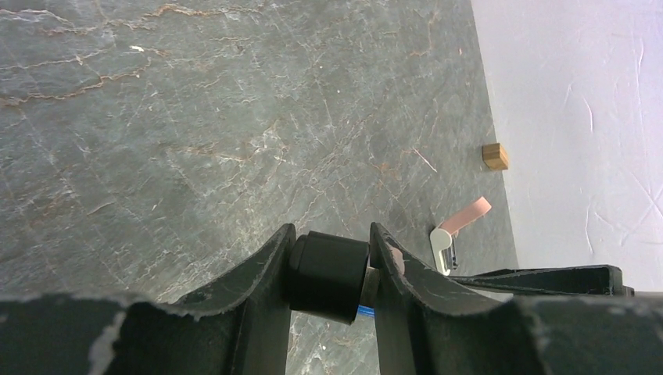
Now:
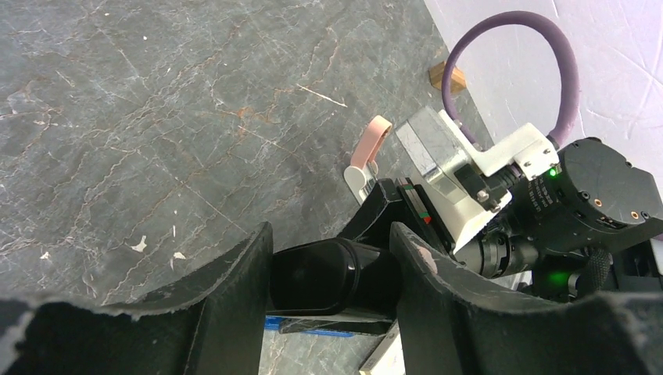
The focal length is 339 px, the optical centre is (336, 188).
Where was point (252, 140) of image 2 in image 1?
[385, 193]
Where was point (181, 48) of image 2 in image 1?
[356, 104]
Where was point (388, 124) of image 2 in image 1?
[490, 207]
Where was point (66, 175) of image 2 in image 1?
[285, 207]
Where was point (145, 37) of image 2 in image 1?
[338, 91]
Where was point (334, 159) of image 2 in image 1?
[425, 218]
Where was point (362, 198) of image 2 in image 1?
[440, 258]
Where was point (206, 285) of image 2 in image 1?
on the gripper
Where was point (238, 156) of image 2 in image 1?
[376, 206]
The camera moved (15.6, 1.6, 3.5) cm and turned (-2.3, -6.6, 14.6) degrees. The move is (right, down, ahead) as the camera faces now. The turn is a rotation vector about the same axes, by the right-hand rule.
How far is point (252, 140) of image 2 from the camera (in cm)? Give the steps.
Match in image 1: (385, 193)
Lens distortion: small
Corrected for the turn = (385, 193) rotated by (2.3, 6.6, -14.6) degrees = (423, 162)
Shift in x = 423 - 252 = 171 px
Pixels from centre = 423 - 336 = 87 px
Depth = (focal length · move right - pixels from centre · move ahead) / shift = (339 · 15.6 - 87 · 3.5) / 171 = (5288.4 - 304.5) / 171 = 4983.9 / 171 = 29.1 cm
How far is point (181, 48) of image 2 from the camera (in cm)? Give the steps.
Match in image 1: (356, 104)
Lens distortion: small
Corrected for the turn = (356, 104) rotated by (2.3, 6.6, -14.6) degrees = (371, 81)
Shift in x = 371 - 181 = 190 px
Pixels from centre = 371 - 336 = 35 px
Depth = (focal length · move right - pixels from centre · move ahead) / shift = (339 · 15.6 - 35 · 3.5) / 190 = (5288.4 - 122.5) / 190 = 5165.9 / 190 = 27.2 cm
